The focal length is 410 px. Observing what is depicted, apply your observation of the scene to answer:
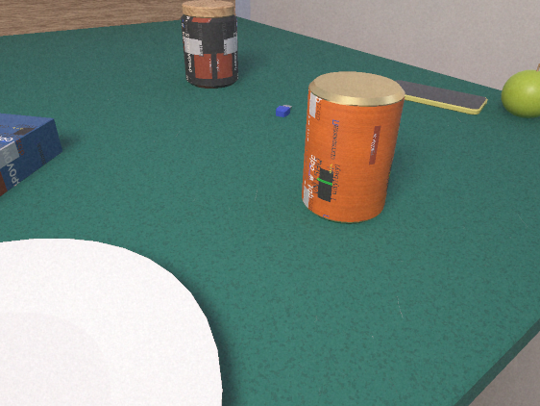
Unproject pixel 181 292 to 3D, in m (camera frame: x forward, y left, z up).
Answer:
(0.258, 0.054, -0.055)

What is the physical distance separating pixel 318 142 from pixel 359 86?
0.053m

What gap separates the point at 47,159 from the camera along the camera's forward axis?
426 mm

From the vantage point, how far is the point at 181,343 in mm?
231

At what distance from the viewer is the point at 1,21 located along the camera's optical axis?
899 mm

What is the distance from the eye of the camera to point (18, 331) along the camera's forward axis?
0.817 feet

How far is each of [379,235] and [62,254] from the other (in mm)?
235

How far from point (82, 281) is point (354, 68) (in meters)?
0.623

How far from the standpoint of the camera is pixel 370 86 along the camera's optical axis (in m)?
0.309

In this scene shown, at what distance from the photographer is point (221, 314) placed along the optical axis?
10.48 inches

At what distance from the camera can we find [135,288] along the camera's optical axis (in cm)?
26.5

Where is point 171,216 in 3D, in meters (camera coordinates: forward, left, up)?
(0.352, 0.083, -0.011)

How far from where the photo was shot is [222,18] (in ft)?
1.912

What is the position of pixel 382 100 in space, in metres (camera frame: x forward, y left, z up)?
(0.287, -0.081, 0.073)

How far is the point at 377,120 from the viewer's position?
29.2 cm
